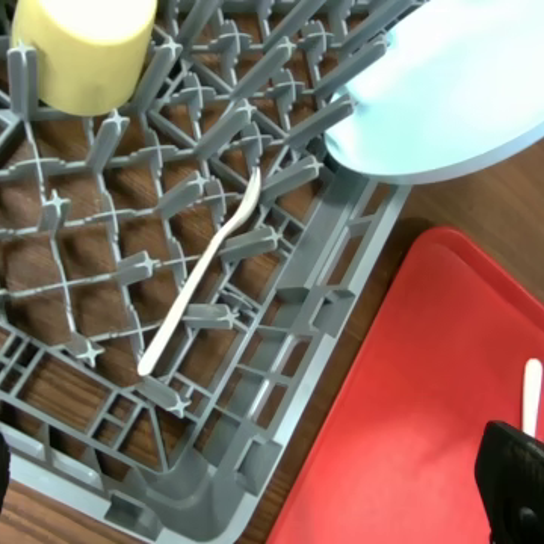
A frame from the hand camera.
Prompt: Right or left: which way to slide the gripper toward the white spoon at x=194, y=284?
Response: Left.

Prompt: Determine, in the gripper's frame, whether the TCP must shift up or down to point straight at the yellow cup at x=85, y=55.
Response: Up.

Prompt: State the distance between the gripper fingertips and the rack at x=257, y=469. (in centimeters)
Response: 18.7 cm.

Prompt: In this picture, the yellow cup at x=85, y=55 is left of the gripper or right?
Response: Left.

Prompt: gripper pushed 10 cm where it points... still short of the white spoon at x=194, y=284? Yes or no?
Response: Yes.

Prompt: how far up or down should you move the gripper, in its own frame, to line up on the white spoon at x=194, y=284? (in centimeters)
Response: 7.6 cm down.

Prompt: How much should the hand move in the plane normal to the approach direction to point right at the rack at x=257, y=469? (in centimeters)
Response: 0.9 cm right; 14.2 cm down.

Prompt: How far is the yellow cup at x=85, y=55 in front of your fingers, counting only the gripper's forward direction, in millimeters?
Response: 191 mm.

